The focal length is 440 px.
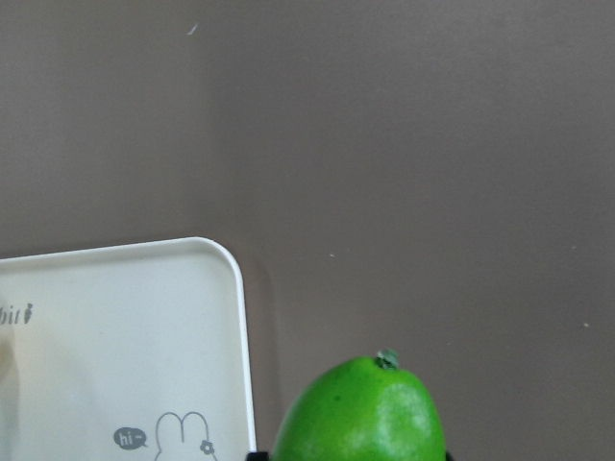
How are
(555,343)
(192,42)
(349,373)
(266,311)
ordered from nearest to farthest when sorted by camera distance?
1. (349,373)
2. (555,343)
3. (266,311)
4. (192,42)

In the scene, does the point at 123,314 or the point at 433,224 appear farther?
the point at 123,314

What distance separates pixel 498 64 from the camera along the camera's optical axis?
0.27 meters

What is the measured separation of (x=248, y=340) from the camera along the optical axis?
1.003ft

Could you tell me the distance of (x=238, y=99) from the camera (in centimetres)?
31.9

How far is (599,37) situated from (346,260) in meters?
0.20

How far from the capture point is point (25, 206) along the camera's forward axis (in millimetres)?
368

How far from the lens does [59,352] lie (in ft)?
1.14

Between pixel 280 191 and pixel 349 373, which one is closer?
pixel 349 373

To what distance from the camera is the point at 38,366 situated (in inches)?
13.91

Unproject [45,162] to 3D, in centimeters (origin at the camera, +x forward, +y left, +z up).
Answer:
(36.5, 21.7, 5.5)

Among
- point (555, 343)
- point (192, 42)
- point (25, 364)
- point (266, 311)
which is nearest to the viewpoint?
point (555, 343)

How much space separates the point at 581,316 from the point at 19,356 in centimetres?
40.8

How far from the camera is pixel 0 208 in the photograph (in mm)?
376

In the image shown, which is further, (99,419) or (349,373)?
(99,419)

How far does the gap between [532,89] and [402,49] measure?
3.30 inches

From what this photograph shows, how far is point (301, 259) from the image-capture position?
29.9cm

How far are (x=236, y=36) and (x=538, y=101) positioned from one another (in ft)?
0.68

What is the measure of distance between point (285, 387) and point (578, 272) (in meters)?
0.19

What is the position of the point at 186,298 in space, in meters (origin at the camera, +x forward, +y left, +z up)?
(0.320, 0.088, -0.050)

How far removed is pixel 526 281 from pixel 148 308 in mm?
256

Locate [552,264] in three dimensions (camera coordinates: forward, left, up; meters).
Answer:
(0.257, -0.141, -0.021)

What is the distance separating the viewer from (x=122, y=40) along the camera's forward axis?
35.0 cm
